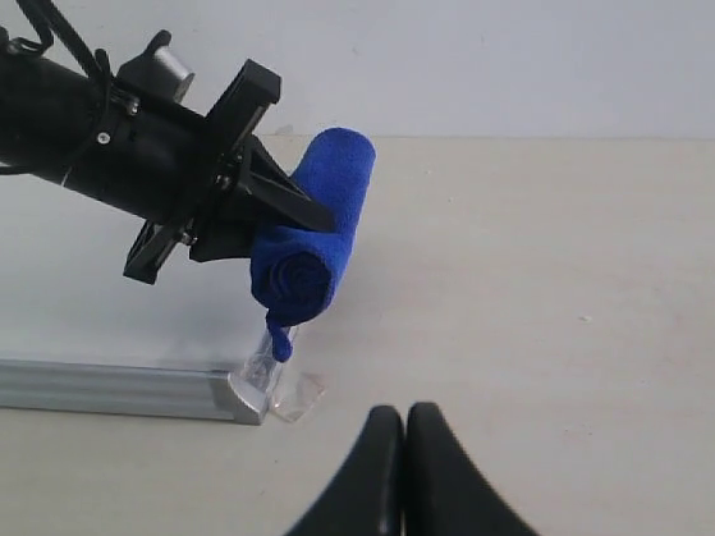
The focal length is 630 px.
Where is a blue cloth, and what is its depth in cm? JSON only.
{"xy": [298, 265], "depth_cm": 33.0}
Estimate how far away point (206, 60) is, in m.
0.657
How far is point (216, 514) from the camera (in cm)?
31.5
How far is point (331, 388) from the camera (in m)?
0.384
